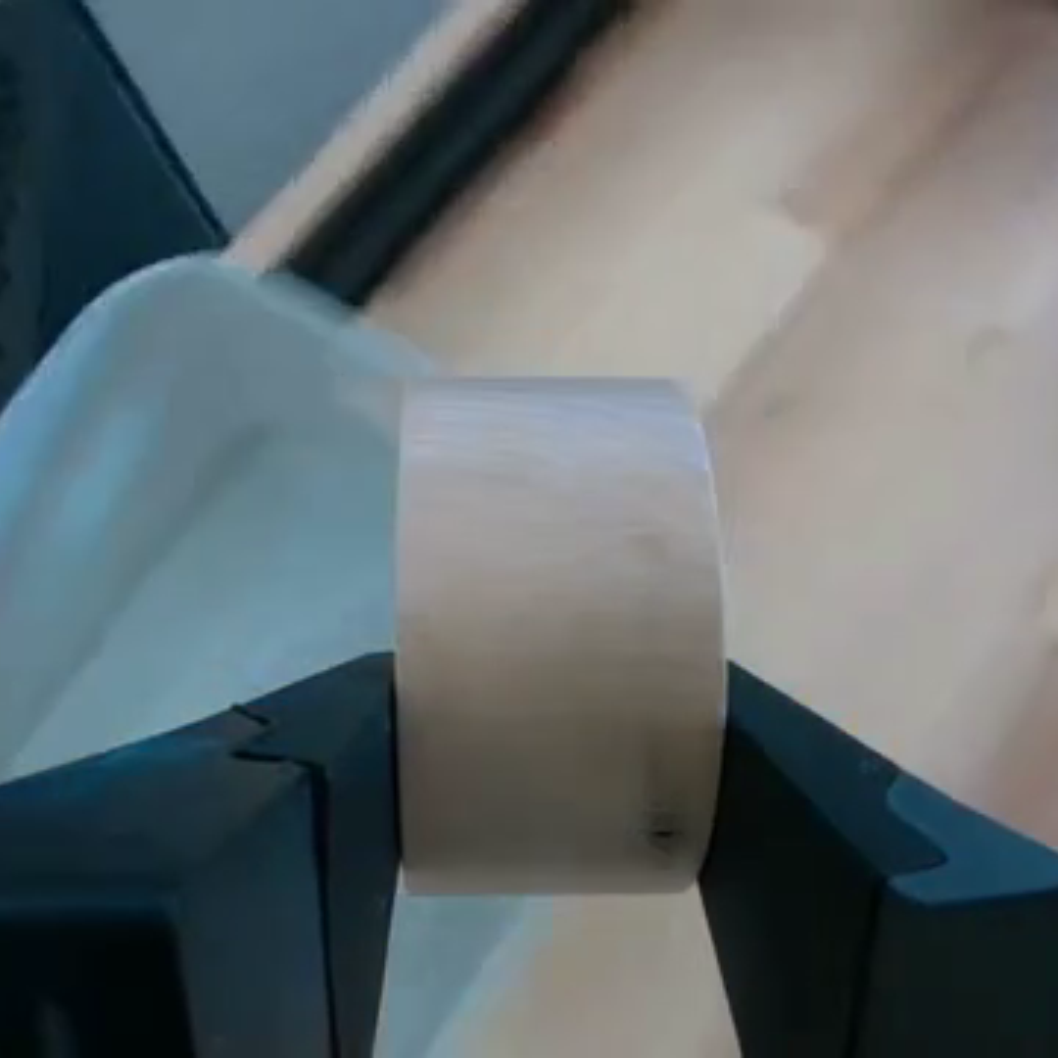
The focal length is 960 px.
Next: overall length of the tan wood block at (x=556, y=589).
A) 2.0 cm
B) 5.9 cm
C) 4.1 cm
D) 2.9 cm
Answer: B)
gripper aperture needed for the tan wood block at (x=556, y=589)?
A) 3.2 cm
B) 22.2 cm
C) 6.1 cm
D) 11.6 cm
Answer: A)
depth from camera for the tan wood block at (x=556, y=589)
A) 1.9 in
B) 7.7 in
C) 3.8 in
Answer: C)
